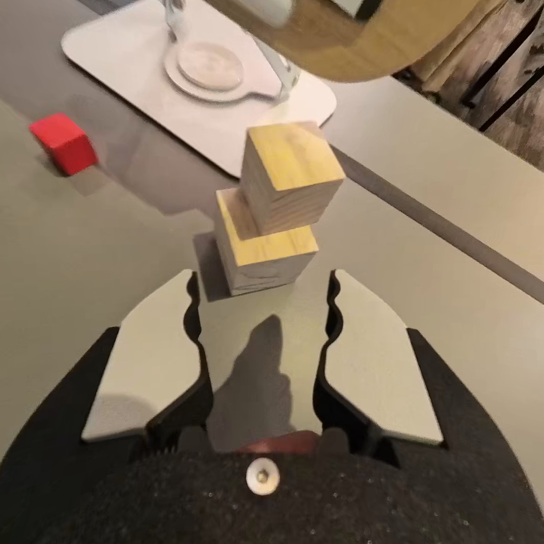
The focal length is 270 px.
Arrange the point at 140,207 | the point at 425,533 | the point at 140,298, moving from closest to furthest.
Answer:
the point at 425,533 → the point at 140,298 → the point at 140,207

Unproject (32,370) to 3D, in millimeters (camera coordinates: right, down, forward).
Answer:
(-138, 57, 146)

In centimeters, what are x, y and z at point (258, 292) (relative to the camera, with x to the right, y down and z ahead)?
(-1.1, 1.6, 19.6)

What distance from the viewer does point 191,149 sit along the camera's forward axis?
0.778 ft

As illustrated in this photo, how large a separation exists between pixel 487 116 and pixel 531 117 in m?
0.37

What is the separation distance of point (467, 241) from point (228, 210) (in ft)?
0.77

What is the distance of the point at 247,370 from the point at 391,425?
12.4 cm

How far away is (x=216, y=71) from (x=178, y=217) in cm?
15.7

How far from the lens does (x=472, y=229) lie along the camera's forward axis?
270 mm

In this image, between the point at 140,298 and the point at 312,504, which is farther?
the point at 140,298

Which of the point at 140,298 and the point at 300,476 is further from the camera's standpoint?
the point at 140,298

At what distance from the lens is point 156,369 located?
0.07 m

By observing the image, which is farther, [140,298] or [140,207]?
[140,207]

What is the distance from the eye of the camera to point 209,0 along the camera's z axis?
0.13 metres

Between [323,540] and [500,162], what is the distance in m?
0.41

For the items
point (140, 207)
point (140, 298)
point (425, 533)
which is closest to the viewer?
point (425, 533)

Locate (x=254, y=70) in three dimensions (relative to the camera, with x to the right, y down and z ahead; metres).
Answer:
(-0.019, -0.199, 0.283)

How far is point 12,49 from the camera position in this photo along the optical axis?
9.40 inches

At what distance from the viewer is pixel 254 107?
0.27 m

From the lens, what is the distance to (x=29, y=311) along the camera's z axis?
0.519ft

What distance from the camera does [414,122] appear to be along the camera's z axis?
1.049 feet

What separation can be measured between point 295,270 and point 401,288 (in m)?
0.10

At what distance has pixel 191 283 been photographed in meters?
0.11
